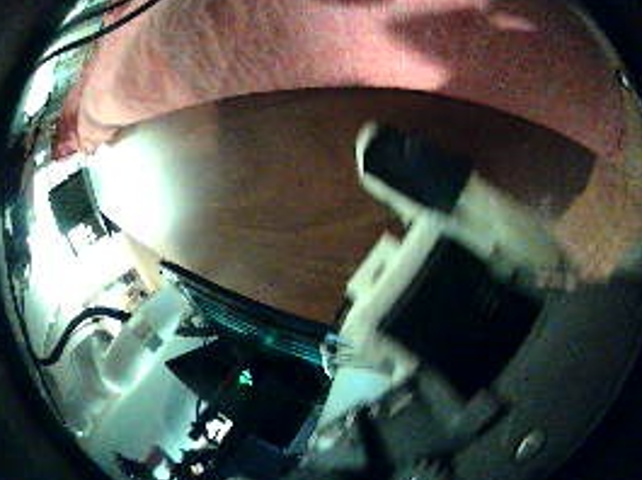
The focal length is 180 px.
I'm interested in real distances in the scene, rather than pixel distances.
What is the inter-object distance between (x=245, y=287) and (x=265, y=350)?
328mm

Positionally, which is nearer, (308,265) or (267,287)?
(308,265)

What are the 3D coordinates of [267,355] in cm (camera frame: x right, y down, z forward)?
(-12.1, 26.4, 37.5)

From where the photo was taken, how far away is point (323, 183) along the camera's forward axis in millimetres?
66

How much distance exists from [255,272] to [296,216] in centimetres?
5.6

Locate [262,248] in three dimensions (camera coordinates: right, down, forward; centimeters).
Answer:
(-3.2, 0.5, 9.8)

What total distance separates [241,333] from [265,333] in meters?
0.106

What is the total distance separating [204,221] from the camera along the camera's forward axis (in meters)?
0.107

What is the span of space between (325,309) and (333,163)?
8.3 centimetres

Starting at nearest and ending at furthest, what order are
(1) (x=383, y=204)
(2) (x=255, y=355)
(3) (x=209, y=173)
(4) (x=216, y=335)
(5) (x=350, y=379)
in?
(1) (x=383, y=204) → (3) (x=209, y=173) → (5) (x=350, y=379) → (2) (x=255, y=355) → (4) (x=216, y=335)

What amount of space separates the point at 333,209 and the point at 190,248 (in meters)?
0.135

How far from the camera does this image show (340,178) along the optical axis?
6.2 cm

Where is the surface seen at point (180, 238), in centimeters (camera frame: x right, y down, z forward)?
(-12.2, 0.2, 13.6)

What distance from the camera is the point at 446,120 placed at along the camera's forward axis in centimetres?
4.0

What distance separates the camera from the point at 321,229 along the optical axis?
0.077 metres

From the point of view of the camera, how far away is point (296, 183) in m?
0.069

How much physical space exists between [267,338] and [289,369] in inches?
4.10

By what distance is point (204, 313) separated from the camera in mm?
403

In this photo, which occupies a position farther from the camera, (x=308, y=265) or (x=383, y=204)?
(x=308, y=265)

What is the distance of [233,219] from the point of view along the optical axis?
0.095 metres

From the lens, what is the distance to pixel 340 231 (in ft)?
0.243

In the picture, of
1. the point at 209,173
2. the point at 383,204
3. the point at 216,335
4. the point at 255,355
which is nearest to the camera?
the point at 383,204

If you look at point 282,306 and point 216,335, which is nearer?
point 282,306
